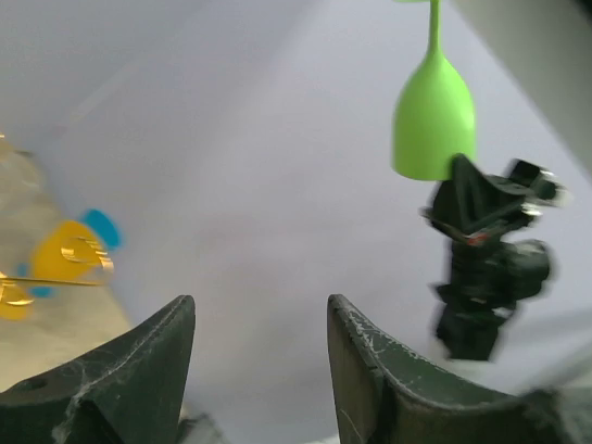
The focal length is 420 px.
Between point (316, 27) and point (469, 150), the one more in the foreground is point (469, 150).
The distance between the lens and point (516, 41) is 211.8 cm.
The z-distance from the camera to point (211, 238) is 91.8 cm.
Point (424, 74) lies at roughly 40.1 cm from the camera.
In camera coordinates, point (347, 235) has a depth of 87.1 cm.
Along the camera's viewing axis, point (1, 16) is 66.6 cm out.
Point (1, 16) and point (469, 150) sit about 73.6 cm from each other.
